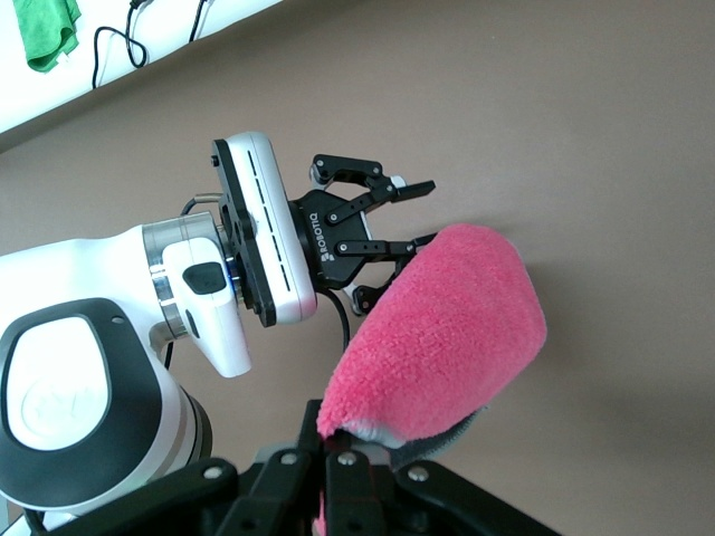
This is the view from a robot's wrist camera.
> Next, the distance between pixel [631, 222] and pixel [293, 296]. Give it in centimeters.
about 39.0 centimeters
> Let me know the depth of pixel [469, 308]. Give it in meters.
about 0.177 meters
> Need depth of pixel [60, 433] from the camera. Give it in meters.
about 0.233 meters
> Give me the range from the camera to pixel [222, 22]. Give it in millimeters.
about 694 millimeters
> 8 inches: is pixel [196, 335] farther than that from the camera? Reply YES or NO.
YES
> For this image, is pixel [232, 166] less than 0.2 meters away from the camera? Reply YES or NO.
NO
